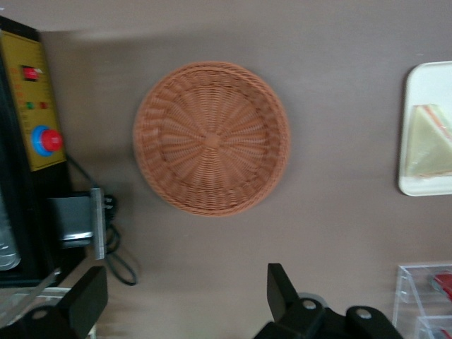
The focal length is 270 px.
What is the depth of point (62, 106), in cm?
56.1
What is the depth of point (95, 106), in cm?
56.0
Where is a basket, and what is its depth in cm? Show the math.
Position in the image: (212, 135)
Opposite edges: (134, 138), (289, 138)
Size in the image = 289 - 134 = 155 px
True size ≈ 28.9 cm
Depth = focal length * true size / size in the image = 270 * 28.9 / 155 = 50.3 cm
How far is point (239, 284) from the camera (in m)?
0.66
